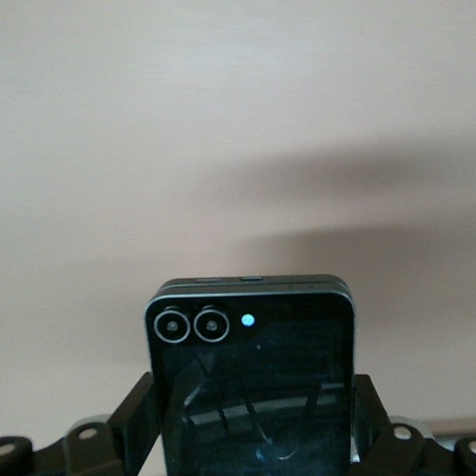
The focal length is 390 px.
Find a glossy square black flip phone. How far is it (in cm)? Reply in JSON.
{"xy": [252, 352], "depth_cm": 13.6}
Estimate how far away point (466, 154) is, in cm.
24.6
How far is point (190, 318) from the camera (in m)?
0.131
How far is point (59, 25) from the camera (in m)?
0.237
